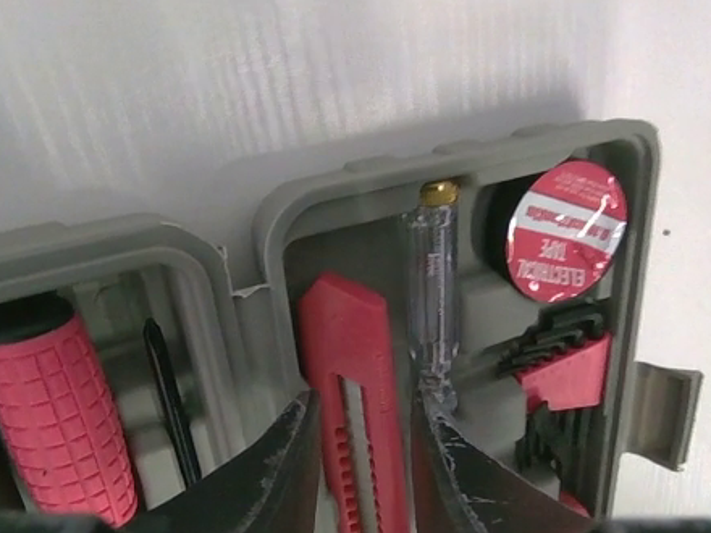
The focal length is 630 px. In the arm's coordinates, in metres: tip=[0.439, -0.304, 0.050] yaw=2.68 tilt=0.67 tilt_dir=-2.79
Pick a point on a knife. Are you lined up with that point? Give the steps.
Knife: at (341, 339)
Spot straight below the gripper: (350, 374)
Gap right in the image ~ -0.001 m
Gap up in the image ~ 0.008 m
Image right, in the arm's axes = (cos(yaw), sin(yaw)) = (cos(2.68), sin(2.68)) = (-0.895, 0.445)
Image up, in the arm's axes = (-sin(yaw), cos(yaw)) = (-0.445, -0.895)
Move = gap right * image right + gap up * image up = -0.001 * (-0.895, 0.445) + 0.008 * (-0.445, -0.895) = (-0.003, -0.008) m
Goal = tip + move = (0.439, -0.304) + (-0.003, -0.008) = (0.436, -0.312) m
Length of the move = sqrt((-0.003)**2 + (-0.008)**2) = 0.009 m
Lined up (within 0.02 m)? 0.009 < 0.02, so yes
